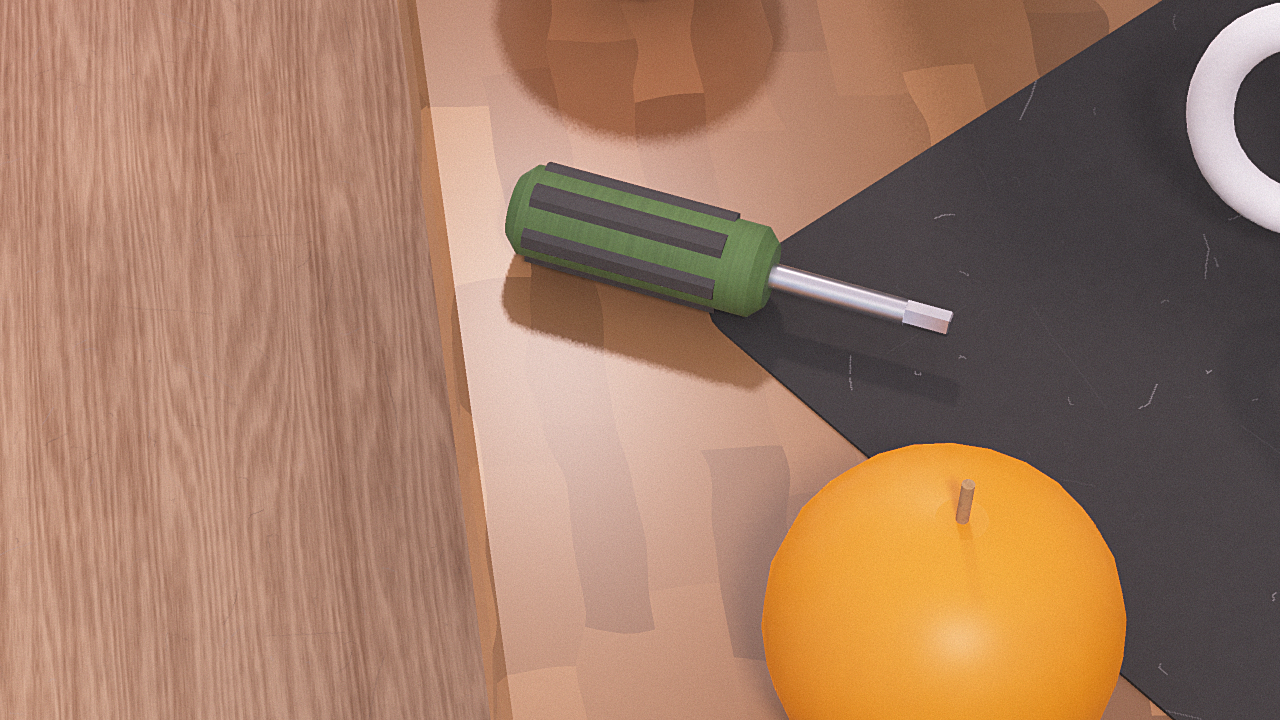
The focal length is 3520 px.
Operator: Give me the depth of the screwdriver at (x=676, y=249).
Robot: Approx. 75.0 cm
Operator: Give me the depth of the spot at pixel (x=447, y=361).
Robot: Approx. 77.7 cm
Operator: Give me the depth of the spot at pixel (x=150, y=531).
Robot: Approx. 154.6 cm
